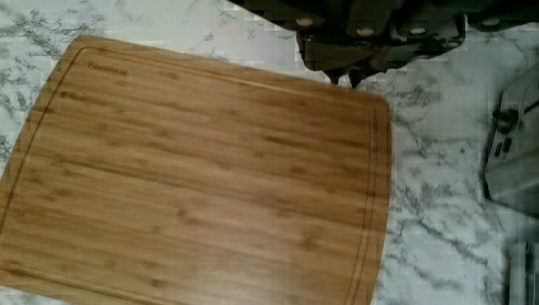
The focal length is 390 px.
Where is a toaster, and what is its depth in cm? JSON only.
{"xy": [515, 158], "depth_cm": 38.7}
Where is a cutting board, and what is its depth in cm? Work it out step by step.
Pixel: (191, 177)
Edges: (12, 156), (383, 229)
Span in pixels = sqrt((383 - 12)^2 + (229 - 156)^2) = 378 px
True span: about 41.9 cm
Distance = focal length * true span / span in pixels = 390 * 41.9 / 378 = 43.2 cm
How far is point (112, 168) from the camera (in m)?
0.437
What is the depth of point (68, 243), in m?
0.412
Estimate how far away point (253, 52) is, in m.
0.505
